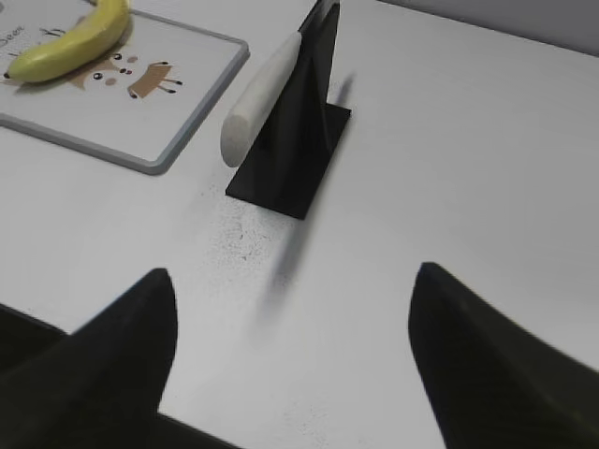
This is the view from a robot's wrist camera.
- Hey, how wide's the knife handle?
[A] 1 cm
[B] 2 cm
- [B] 2 cm
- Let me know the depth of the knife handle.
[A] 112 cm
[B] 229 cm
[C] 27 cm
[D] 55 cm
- [C] 27 cm
